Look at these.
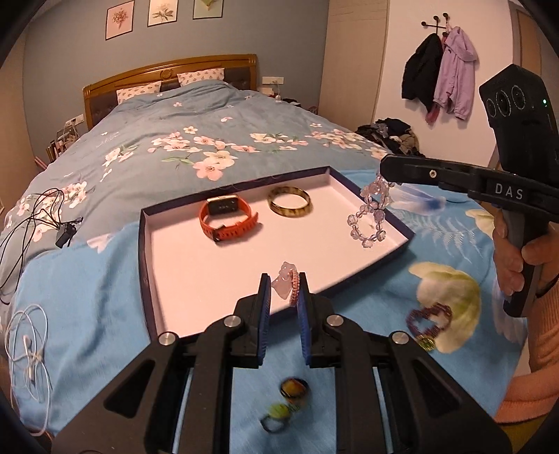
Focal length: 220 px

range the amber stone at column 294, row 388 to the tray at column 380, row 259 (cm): 14.7
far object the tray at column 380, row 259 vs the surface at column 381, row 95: surface at column 381, row 95
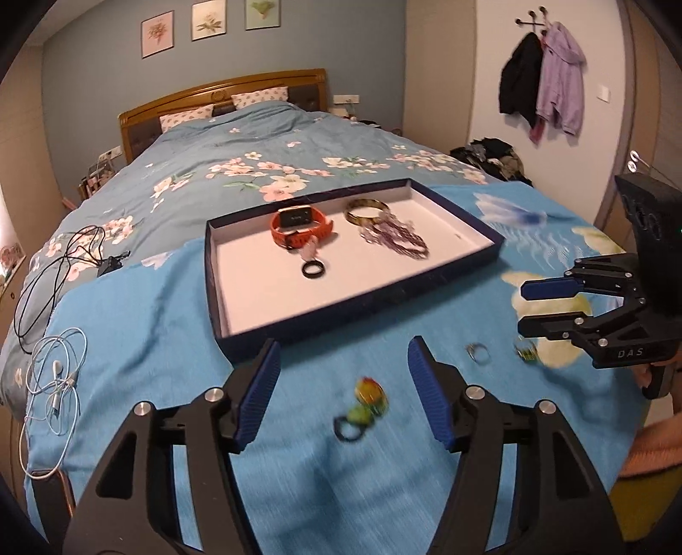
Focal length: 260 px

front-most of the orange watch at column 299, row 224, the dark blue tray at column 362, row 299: dark blue tray
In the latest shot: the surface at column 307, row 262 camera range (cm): 26.0
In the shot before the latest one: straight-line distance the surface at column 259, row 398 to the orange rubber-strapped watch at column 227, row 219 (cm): 21.1
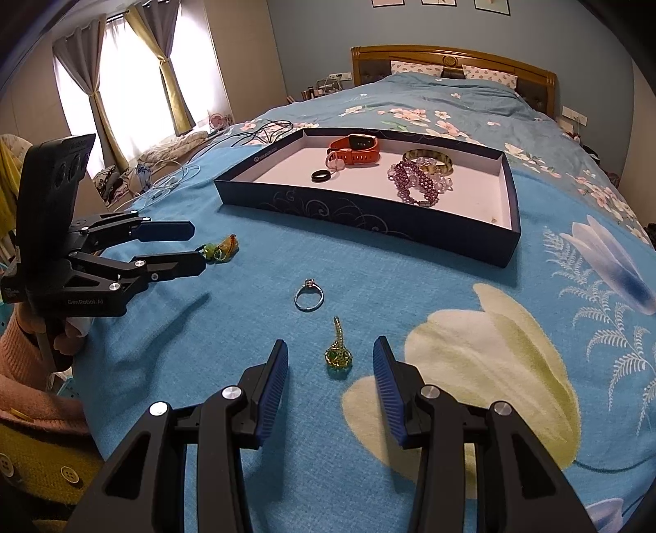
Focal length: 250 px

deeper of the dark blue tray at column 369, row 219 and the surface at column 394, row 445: dark blue tray at column 369, row 219
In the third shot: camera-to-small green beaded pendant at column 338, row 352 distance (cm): 12.5
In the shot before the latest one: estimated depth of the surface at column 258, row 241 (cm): 29.6
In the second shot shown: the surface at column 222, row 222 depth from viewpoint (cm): 29.1
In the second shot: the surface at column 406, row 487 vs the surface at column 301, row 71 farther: surface at column 301, row 71
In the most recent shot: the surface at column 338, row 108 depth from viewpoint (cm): 88.1
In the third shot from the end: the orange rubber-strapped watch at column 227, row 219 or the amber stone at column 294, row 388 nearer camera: amber stone
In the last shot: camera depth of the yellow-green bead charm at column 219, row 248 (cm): 19.6
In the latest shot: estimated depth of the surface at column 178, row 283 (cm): 18.7
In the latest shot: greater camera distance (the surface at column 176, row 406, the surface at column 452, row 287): surface at column 452, row 287
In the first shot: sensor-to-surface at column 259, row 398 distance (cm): 12.3
